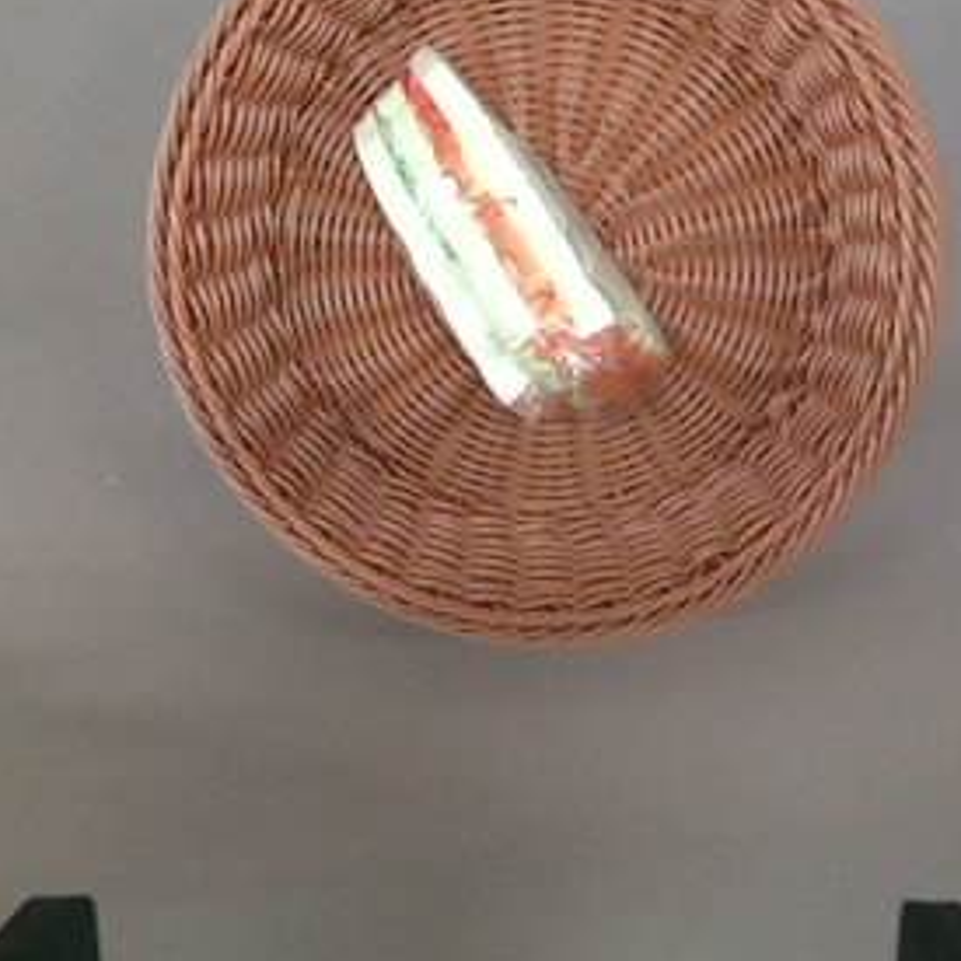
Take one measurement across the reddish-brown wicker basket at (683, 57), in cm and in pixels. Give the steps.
Actual span ≈ 28.8 cm
Edge pixels: (152, 242), (938, 242)
Span in pixels = 938 − 152 = 786 px
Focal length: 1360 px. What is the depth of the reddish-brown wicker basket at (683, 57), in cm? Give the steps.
Depth = focal length × actual span ÷ span in pixels = 1360 × 28.8 ÷ 786 = 49.8 cm
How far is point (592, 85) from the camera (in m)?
0.520
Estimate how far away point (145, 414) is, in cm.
57.0
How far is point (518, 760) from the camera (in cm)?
61.2
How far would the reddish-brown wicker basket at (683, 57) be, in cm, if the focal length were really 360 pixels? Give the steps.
Depth = focal length × actual span ÷ span in pixels = 360 × 28.8 ÷ 786 = 13.2 cm
